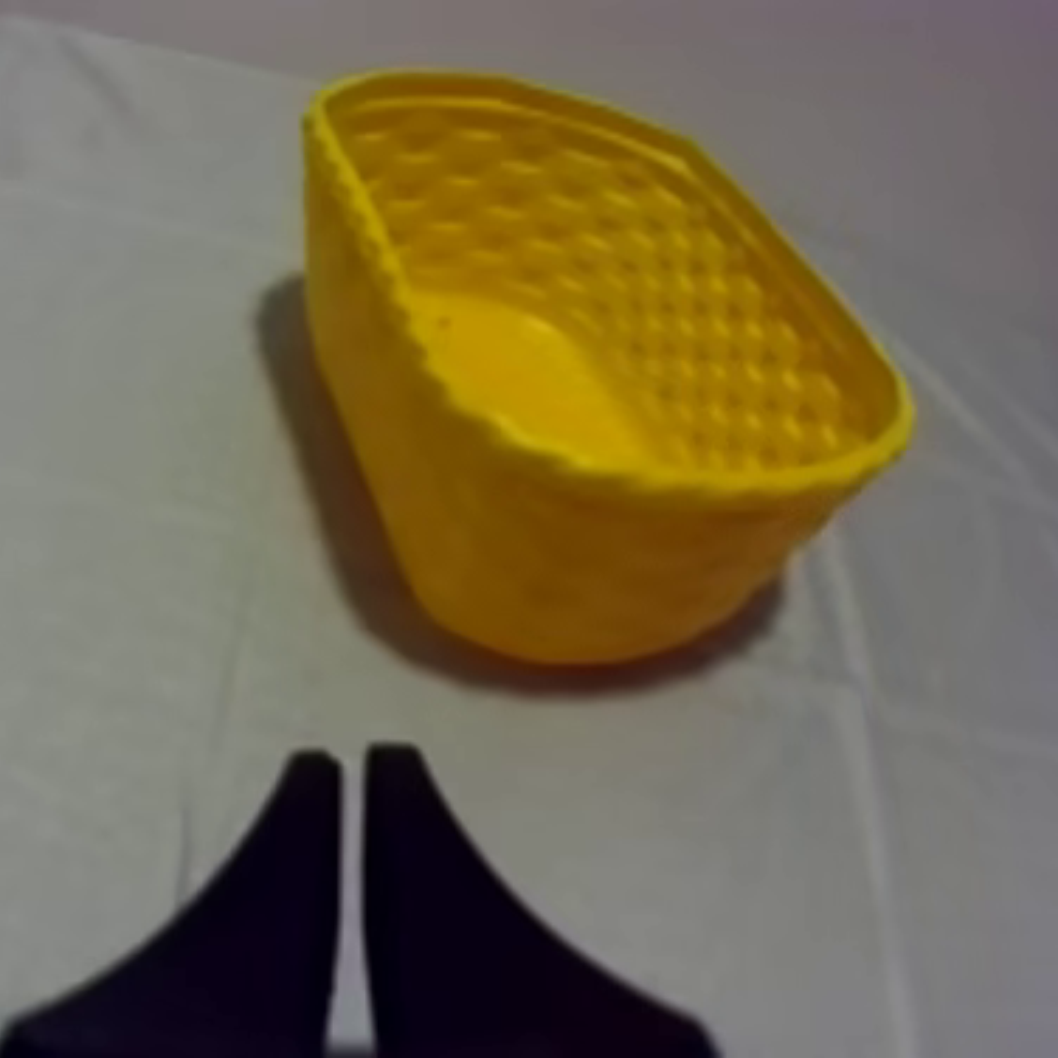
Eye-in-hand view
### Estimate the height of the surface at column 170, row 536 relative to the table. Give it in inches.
about 0.0 in

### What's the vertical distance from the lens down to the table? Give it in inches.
about 10.4 in

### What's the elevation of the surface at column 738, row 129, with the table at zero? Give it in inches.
about 2.0 in

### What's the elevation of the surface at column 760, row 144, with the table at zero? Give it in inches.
about 1.9 in

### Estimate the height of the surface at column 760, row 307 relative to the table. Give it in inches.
about 3.1 in

